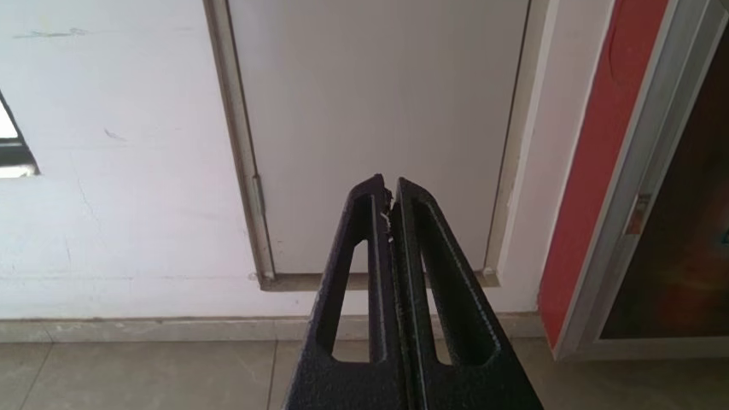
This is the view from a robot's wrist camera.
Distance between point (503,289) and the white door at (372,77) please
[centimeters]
Approx. 61.7 cm
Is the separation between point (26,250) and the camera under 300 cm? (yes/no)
Yes
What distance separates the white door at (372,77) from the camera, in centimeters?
Approx. 100.8 cm
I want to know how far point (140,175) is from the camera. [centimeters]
Approx. 111.2 cm
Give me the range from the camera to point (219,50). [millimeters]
Approx. 964 mm
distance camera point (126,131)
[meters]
Approx. 1.046 m
